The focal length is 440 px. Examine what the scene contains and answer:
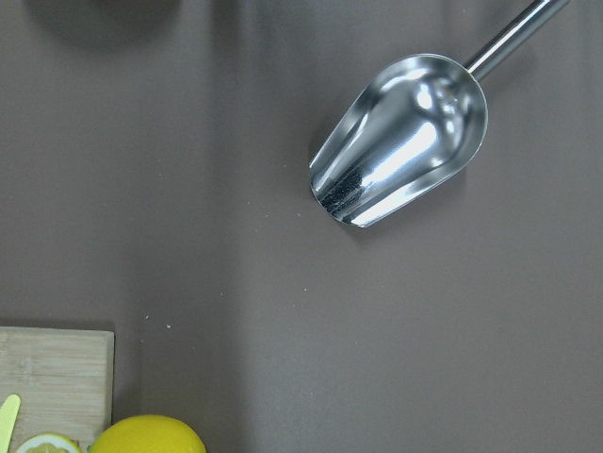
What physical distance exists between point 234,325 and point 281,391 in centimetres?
6.8

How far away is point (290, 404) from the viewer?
367 mm

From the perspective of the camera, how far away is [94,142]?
36.7 cm

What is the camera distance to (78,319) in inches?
14.35

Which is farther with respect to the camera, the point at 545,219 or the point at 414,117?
the point at 545,219

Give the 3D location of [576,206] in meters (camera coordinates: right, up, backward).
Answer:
(0.235, 0.016, -0.374)

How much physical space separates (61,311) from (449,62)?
372 millimetres

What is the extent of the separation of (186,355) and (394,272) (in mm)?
189

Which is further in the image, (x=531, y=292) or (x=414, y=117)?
(x=531, y=292)

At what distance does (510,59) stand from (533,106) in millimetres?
45

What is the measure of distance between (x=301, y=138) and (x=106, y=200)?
0.173 meters

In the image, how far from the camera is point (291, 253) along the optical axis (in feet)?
1.210

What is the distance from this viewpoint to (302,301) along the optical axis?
1.209ft

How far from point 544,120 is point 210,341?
0.342m

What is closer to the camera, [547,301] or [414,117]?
[414,117]

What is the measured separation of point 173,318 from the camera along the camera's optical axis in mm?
366

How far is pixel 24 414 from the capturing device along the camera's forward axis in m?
0.346

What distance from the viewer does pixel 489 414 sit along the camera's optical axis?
0.370 meters

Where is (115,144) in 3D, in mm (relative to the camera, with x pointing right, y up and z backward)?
(-158, 68, -368)

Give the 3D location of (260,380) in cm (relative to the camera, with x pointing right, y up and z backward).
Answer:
(-3.5, -13.1, -36.7)

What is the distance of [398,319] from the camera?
1.213 feet
